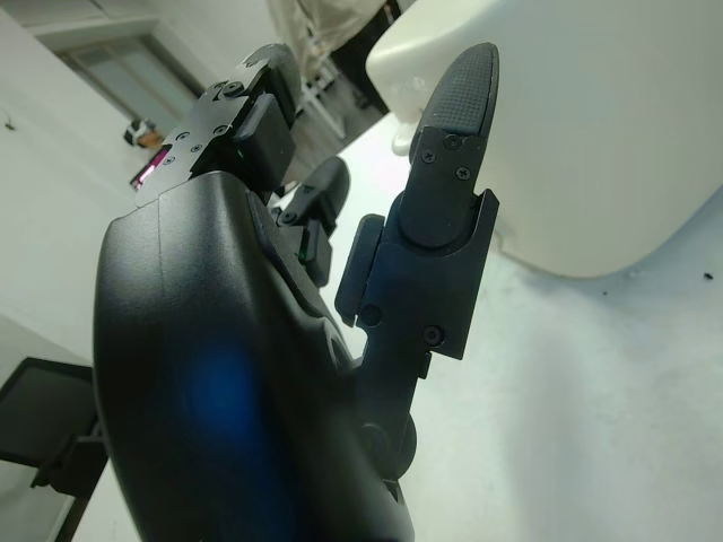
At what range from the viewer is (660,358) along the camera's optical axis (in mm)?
137

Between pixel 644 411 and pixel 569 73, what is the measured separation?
5.14 inches

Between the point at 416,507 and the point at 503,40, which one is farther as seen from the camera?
the point at 416,507

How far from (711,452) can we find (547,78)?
0.461ft

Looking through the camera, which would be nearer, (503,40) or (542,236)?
(503,40)

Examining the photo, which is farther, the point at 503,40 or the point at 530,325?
the point at 530,325

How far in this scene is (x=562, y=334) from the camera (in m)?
0.168

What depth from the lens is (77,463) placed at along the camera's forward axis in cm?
71.9

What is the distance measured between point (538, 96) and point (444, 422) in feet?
0.521

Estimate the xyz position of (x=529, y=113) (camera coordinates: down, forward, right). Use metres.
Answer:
(-0.053, 0.120, 0.063)

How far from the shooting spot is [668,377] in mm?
131

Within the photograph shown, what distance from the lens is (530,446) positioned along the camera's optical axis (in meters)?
0.148

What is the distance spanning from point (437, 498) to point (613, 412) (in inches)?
3.45

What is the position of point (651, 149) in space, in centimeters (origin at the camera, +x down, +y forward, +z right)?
(-4.5, 13.3, 12.0)

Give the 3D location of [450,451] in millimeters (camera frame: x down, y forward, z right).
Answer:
(96, 170, 49)

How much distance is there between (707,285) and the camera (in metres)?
0.140

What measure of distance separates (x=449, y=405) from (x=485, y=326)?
0.166 ft

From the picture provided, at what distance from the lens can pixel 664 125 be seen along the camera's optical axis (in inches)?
5.08

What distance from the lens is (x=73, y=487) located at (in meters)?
0.755

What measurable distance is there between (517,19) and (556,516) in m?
0.179

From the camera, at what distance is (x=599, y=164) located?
13.1 centimetres
